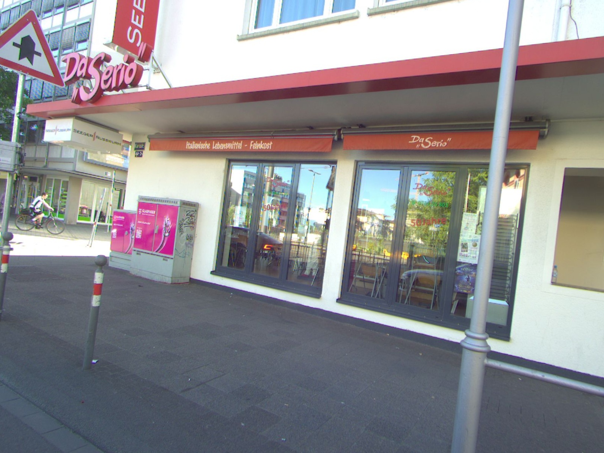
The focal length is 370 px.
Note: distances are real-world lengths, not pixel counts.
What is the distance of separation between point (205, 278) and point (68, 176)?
22.1 meters

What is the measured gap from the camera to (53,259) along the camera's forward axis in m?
9.67

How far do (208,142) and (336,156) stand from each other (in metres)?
2.82

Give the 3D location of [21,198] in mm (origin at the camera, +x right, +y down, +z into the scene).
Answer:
(-21085, -1974, 29152)

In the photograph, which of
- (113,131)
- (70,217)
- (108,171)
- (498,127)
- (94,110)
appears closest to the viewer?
(498,127)

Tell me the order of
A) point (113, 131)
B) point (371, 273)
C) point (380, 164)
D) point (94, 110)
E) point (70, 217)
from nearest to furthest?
1. point (380, 164)
2. point (371, 273)
3. point (94, 110)
4. point (113, 131)
5. point (70, 217)

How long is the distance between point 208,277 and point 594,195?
7461 millimetres

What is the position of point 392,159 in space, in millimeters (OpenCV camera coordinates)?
(1491, -1048, 6071)

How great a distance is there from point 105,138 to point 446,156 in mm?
8026

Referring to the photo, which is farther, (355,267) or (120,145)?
(120,145)

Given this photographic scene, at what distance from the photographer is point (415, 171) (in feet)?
19.4

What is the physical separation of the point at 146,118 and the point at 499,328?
24.8ft

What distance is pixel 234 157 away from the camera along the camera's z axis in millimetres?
7913

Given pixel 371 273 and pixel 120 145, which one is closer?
pixel 371 273

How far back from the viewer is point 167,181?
8.99m

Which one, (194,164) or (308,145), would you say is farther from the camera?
(194,164)

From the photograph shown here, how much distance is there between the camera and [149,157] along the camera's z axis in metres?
9.39

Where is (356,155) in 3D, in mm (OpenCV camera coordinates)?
(938, -1177, 6415)

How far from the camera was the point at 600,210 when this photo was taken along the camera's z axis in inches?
242

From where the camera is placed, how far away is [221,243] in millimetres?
7999

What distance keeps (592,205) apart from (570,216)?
36 cm

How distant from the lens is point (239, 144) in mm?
7337

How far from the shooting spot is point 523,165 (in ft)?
16.8
